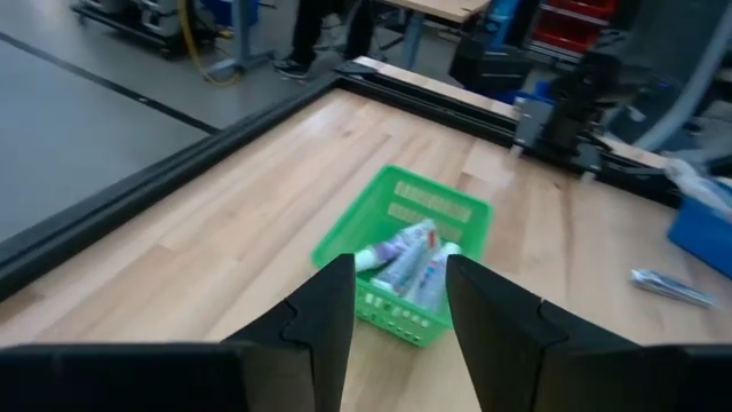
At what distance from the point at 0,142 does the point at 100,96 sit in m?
0.56

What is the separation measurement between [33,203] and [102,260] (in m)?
1.58

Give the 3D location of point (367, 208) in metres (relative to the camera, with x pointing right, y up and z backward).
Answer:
(-0.001, 0.000, -0.344)

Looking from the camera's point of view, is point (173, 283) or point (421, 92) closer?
point (173, 283)

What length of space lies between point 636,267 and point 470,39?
7.015 ft

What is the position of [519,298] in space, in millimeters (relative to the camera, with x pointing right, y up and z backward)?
(31, -18, -75)

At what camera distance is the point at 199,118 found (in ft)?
6.88

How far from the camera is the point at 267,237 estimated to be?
1.127 ft

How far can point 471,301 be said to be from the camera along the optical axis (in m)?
0.09

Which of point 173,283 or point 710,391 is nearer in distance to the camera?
point 710,391

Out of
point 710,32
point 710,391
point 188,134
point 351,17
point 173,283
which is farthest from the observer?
point 351,17

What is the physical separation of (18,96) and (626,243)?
271.8 centimetres

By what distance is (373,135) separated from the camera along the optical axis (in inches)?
20.80

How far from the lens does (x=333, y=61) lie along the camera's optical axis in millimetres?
2987

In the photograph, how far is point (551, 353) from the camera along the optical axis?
5.6cm

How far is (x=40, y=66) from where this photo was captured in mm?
2220

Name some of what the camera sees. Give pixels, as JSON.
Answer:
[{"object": "green basket", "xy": [342, 247]}]

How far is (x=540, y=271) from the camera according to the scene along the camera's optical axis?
1.225 feet
